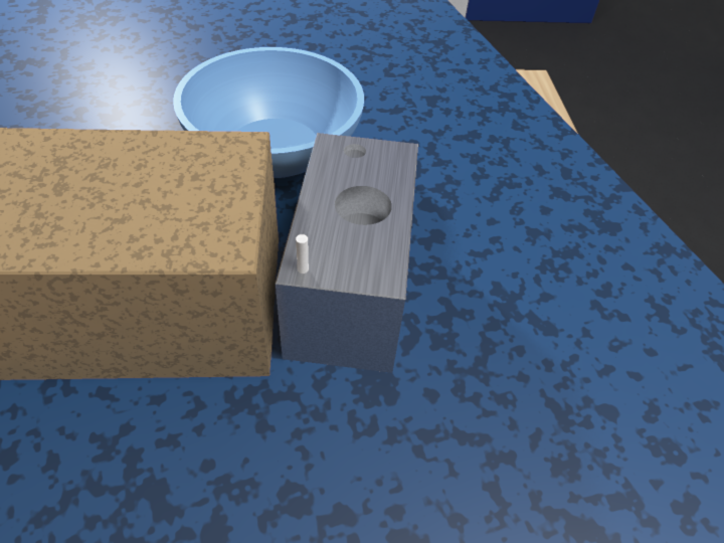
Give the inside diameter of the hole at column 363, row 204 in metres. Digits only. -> 0.025
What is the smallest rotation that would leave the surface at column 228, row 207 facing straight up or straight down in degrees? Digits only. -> 0
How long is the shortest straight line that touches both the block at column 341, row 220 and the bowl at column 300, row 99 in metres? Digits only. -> 0.005
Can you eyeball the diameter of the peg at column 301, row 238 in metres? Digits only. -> 0.004
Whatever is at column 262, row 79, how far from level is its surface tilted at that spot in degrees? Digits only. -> 58
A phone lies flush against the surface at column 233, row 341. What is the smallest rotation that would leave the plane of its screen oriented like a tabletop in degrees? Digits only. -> 90
